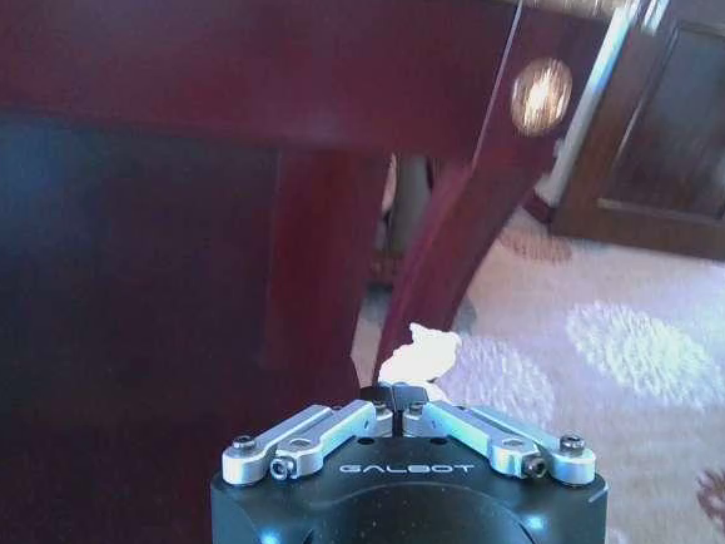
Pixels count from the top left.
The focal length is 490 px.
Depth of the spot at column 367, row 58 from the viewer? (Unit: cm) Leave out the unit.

29.9

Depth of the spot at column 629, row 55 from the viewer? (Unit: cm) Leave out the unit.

162.1

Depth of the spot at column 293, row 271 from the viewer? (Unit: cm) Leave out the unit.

87.9

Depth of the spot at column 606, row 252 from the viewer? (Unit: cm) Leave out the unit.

187.2

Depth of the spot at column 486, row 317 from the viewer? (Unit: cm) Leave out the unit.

137.0

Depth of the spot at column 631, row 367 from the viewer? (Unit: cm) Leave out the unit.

128.4

